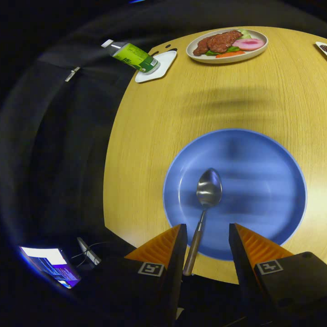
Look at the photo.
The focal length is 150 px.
The depth of the small square black-and-white marker at (151, 268) is 6.5 centimeters.
The surface at (186, 204) sits 23.1 centimeters from the camera.
The front-to-back separation from the surface at (287, 263) back to the surface at (146, 100) is 32.5 centimeters.
The image puts the surface at (177, 144) at a depth of 27.2 centimeters.
Between the surface at (113, 147) and the surface at (247, 242), the one more in the foreground is the surface at (247, 242).
The distance from the camera to the surface at (238, 76) is 20.9 centimeters.
The real-world distance between the small square black-and-white marker at (151, 268) and the surface at (146, 100) is approximately 39.7 centimeters.
The surface at (177, 144) and the surface at (186, 204) sit about 12.4 centimeters from each other.
